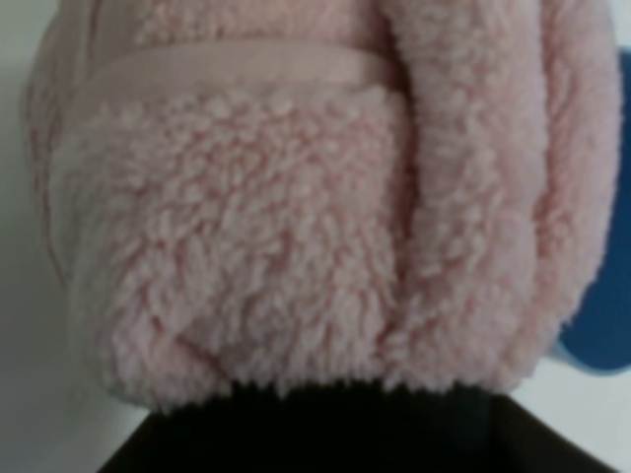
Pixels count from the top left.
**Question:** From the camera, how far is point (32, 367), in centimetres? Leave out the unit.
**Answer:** 14.0

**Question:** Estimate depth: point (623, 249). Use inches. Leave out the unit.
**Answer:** 11.2

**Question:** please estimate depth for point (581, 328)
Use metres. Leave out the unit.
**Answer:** 0.278

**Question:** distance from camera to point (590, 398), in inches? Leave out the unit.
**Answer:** 11.7

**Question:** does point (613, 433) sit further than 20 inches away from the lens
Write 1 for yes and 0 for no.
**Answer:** 0

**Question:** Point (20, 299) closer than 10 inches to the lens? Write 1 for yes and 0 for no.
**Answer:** 1

